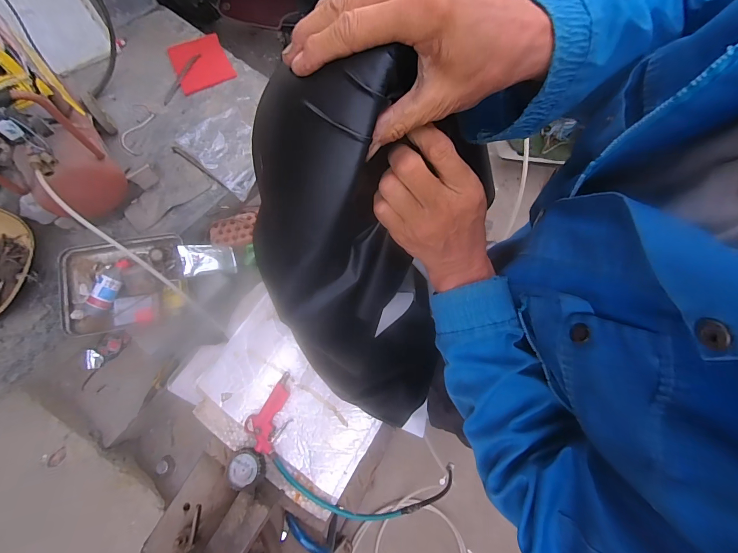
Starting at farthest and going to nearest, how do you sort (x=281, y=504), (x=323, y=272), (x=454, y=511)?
(x=454, y=511) → (x=281, y=504) → (x=323, y=272)

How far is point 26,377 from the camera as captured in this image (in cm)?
105.9

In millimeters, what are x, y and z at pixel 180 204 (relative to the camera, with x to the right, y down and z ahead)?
(-644, -246, 1195)

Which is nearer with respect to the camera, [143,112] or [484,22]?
[484,22]

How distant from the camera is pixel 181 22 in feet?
5.103

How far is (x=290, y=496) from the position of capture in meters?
0.648

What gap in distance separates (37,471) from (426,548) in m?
1.249

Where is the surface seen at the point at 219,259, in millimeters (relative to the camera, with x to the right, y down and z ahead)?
(-500, -58, 1169)

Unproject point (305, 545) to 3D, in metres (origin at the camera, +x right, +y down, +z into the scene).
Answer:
(-0.113, 0.482, 0.624)

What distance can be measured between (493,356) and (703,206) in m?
0.183

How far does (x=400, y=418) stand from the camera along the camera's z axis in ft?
2.102

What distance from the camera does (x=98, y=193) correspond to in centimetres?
114.1

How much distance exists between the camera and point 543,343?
294 millimetres

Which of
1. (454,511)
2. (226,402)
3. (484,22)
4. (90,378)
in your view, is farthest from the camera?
(454,511)

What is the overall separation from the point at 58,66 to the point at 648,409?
202.2 centimetres

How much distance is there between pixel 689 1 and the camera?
28.6 cm

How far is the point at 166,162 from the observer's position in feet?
4.221

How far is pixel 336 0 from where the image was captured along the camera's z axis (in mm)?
216

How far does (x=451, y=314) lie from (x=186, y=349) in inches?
44.79

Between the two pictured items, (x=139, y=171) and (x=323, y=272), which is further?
(x=139, y=171)

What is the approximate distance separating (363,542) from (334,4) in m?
1.513

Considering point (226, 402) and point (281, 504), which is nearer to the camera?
point (281, 504)

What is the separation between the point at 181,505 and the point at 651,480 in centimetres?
76.6
